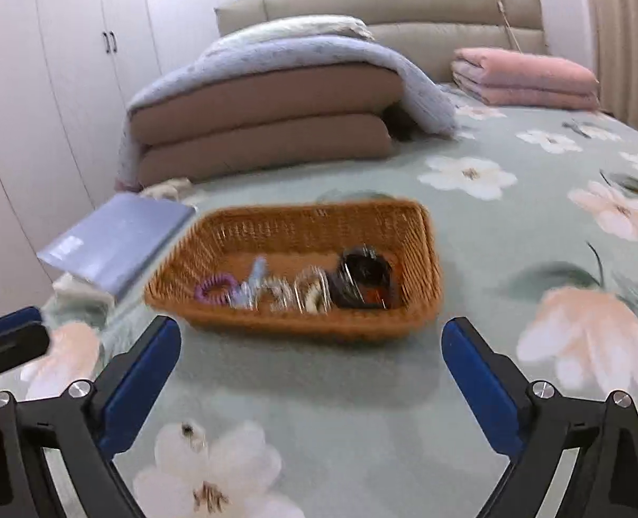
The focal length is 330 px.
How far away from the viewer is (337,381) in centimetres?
27.1

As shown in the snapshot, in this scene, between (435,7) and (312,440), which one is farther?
(435,7)

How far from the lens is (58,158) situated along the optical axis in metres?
1.005

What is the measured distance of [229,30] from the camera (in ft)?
4.661

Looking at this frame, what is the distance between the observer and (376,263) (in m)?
0.312

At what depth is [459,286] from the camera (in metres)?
0.338

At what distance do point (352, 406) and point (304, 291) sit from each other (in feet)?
0.429

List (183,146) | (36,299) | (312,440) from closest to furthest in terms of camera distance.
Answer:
(312,440), (183,146), (36,299)

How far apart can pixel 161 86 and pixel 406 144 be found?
1.959 feet

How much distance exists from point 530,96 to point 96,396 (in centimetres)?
144.7

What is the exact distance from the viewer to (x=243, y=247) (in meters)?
0.433

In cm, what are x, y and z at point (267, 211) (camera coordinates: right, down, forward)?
(-6.5, -6.1, 41.0)

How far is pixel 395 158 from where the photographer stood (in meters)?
0.671

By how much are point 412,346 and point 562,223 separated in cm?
32.5

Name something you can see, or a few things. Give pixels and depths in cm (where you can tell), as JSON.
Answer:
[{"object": "black watch", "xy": [363, 280], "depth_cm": 30.8}, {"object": "purple coiled band", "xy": [215, 288]}, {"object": "lavender book", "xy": [120, 241], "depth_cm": 46.2}, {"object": "floral bedspread", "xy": [506, 270], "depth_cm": 34.3}, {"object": "pale blue clip", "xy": [255, 280], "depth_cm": 35.4}]

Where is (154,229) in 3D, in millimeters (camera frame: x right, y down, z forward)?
(-281, -46, 506)

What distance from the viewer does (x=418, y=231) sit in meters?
0.339

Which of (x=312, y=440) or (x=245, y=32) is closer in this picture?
(x=312, y=440)
